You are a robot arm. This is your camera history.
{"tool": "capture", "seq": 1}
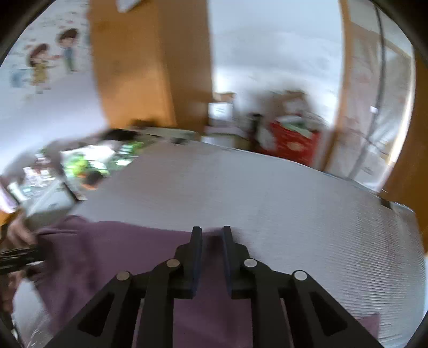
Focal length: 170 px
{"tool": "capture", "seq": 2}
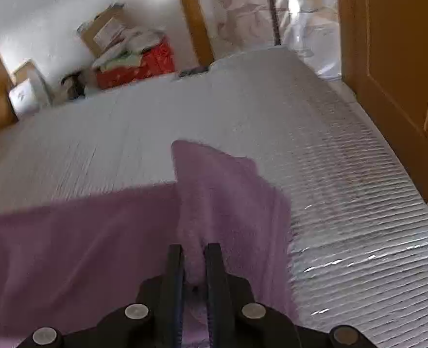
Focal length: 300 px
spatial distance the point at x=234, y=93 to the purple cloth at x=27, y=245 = 27 centimetres.
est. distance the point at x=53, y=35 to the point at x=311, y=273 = 144 centimetres.
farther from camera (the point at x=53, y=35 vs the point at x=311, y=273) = The point at x=53, y=35.
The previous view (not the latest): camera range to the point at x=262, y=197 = 28 centimetres.
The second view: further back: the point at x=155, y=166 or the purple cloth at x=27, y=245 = The point at x=155, y=166.
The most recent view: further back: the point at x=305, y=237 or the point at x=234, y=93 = The point at x=234, y=93.
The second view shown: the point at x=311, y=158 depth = 23 centimetres.
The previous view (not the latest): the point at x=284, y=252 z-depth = 20 centimetres.
